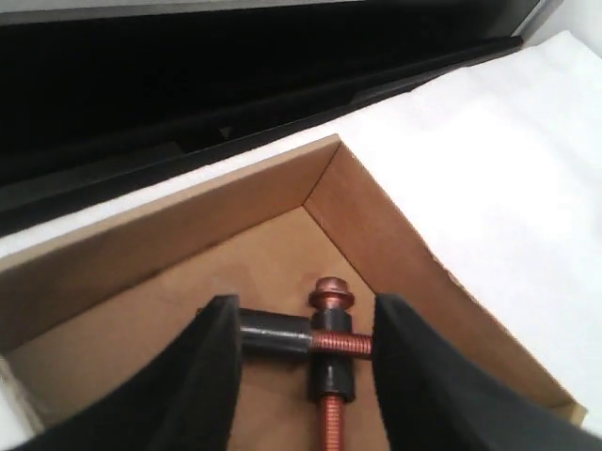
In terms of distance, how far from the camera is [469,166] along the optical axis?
0.325 metres

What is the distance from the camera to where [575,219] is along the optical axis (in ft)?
1.117

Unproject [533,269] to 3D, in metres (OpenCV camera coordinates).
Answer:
(0.143, 0.039, 0.288)

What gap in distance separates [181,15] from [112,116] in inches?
2.27

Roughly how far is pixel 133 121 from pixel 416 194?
165mm

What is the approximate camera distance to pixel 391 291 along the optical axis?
21.2cm

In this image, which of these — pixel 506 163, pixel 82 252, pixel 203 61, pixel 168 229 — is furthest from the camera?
pixel 506 163

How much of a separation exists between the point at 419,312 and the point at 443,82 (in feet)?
0.773

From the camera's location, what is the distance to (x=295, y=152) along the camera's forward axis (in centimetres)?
18.9

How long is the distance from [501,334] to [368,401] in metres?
0.059

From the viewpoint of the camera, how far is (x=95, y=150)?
212 millimetres

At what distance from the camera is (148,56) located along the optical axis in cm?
20.7

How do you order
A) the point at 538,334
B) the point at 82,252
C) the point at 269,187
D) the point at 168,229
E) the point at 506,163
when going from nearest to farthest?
the point at 82,252 → the point at 168,229 → the point at 269,187 → the point at 538,334 → the point at 506,163

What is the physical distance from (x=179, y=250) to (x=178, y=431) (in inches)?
4.75

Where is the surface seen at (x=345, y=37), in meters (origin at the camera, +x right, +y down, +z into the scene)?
(0.029, -0.110, 0.304)

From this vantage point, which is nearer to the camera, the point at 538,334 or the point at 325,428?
the point at 325,428

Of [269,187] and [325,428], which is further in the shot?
[269,187]

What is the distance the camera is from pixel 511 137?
0.372 m

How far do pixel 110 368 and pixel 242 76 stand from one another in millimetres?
169

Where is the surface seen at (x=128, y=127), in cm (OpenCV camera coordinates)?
(-8.5, -3.8, 22.9)

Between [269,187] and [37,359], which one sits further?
[269,187]

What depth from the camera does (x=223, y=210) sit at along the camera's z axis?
180 mm

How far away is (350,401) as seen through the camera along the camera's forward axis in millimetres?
176
